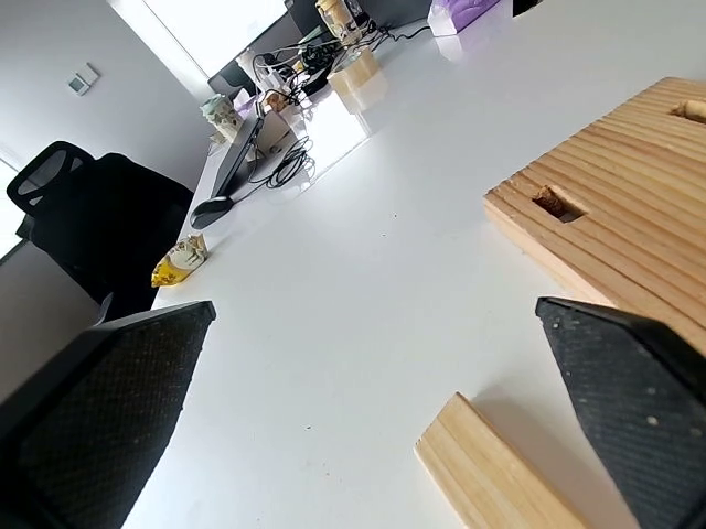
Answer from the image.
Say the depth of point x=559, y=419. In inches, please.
Maybe 6.0 inches.
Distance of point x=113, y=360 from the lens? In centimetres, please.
Approximately 6.1 centimetres.
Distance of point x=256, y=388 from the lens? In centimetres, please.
Looks like 29.0 centimetres.
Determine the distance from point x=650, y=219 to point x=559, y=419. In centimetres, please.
Looks like 10.2 centimetres.
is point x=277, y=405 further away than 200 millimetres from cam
yep
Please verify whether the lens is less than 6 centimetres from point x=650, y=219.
nope
